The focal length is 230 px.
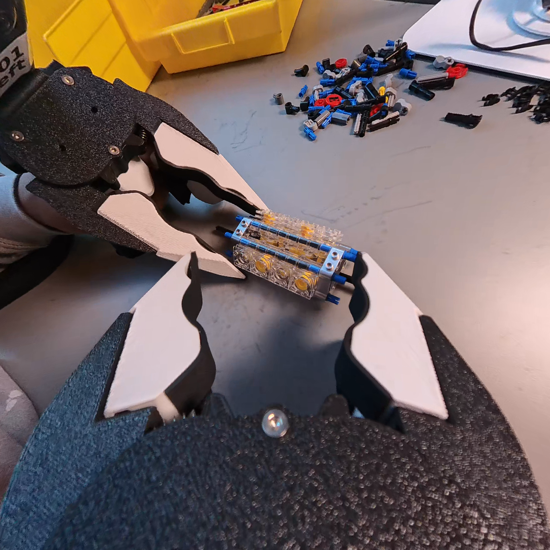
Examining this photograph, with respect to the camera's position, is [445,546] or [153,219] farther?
[153,219]

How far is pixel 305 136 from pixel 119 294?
0.233 meters

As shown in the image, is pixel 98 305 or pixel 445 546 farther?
pixel 98 305

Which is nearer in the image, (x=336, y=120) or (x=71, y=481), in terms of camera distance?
(x=71, y=481)

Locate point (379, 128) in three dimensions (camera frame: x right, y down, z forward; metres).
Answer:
(0.093, -0.130, 0.205)

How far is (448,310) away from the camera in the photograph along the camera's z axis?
5.48 inches

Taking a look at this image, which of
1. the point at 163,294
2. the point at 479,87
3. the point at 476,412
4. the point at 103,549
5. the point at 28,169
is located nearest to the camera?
the point at 103,549

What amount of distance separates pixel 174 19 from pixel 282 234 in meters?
0.436

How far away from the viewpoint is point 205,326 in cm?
17.8

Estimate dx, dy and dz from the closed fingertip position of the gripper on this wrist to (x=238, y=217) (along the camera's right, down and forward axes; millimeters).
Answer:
(-29, -31, 29)

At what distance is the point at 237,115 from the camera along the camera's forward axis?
0.885 feet

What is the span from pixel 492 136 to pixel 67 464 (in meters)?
0.283

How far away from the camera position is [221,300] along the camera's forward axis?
0.600 ft

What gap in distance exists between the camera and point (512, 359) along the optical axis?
0.403 ft

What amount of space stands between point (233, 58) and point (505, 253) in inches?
14.74

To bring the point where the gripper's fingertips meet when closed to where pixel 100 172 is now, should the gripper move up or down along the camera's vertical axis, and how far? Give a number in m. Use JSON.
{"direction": "up", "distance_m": 0.047}

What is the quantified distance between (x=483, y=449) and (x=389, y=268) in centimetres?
12.0

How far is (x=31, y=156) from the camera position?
0.126m

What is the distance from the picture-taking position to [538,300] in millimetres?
130

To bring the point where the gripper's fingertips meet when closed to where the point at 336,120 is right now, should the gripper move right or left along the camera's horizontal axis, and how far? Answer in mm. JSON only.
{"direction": "right", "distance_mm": 59}

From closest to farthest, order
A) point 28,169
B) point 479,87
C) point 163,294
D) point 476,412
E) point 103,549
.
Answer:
point 103,549, point 476,412, point 163,294, point 28,169, point 479,87

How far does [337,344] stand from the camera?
0.488 ft

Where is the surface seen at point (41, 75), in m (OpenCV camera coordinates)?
(-0.129, -0.111, 0.128)

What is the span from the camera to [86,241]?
0.254 metres

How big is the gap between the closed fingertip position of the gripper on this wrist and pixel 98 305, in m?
0.180

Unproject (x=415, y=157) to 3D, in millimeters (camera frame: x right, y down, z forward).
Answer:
(113, -95, 186)

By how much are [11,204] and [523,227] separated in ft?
1.150
